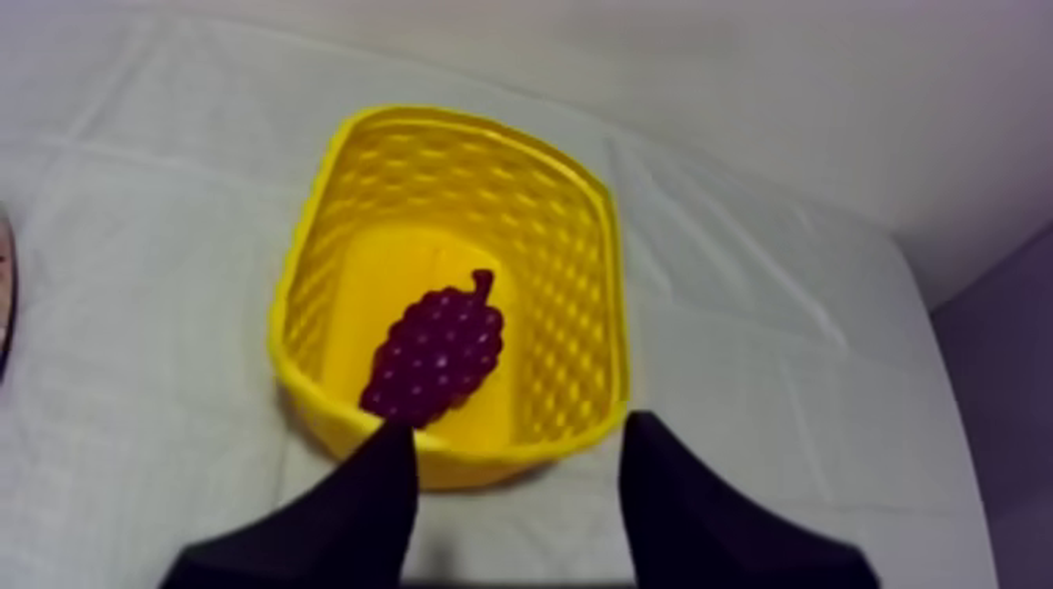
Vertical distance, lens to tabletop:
35cm
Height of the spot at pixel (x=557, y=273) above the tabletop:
4cm
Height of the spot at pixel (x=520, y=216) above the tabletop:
4cm
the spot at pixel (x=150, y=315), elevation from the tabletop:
0cm
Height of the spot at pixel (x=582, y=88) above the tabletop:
2cm
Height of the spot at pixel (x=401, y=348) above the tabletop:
4cm
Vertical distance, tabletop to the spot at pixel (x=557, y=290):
4cm
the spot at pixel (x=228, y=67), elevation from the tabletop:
0cm
